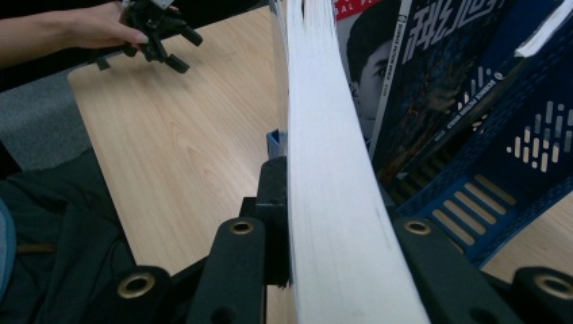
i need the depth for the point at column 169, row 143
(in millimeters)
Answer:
Around 476mm.
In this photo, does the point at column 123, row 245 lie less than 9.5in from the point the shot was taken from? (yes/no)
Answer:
No.
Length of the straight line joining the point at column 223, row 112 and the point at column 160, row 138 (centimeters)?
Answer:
Estimated: 11.4cm.
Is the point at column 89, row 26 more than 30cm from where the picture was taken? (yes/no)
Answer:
Yes.
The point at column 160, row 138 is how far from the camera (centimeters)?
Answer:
It's 48.4cm away.
